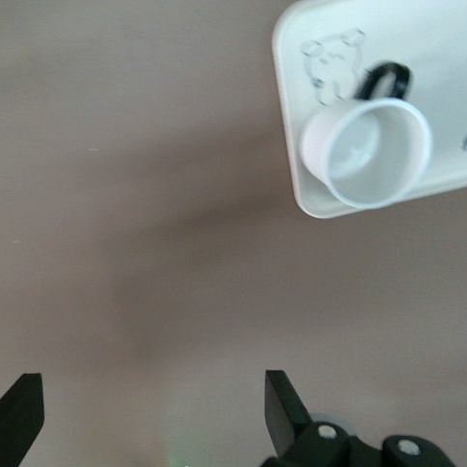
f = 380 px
> Checking alignment with the tray at (449, 58): does the arm go left or right?
right
> Would you say the cup at (367, 150) is left or right of the gripper?
right
> How much up-down offset separates the cup at (367, 150) from the TCP's approach line in the tool frame (mm)? Number only. Positive means down.
-136
> The tray at (449, 58): still ahead of the fingertips after they advance 100 millimetres in the direction they face? Answer yes or no.
Yes
